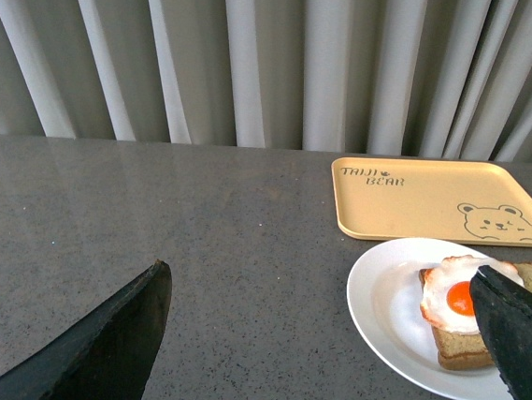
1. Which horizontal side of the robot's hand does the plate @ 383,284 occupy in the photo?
right
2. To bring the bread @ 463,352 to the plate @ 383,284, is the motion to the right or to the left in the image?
left
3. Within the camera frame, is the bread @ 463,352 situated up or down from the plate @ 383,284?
down
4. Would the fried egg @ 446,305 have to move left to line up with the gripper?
yes
